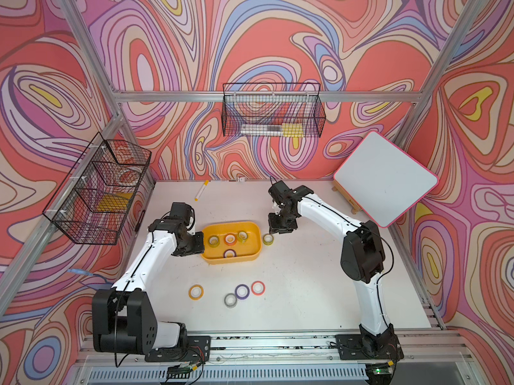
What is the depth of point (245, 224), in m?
1.01
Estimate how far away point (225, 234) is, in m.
1.01
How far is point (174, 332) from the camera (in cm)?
63.2
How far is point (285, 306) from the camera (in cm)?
83.7
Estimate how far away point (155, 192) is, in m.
1.21
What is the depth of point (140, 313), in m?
0.41
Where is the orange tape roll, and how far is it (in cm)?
(196, 292), 86.8 cm
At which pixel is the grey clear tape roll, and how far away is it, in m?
(230, 300), 0.845 m
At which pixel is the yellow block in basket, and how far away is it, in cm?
(110, 202), 73.0 cm
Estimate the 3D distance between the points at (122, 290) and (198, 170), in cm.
85.5
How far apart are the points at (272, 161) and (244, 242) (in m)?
0.45
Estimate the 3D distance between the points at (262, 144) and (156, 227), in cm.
67.7
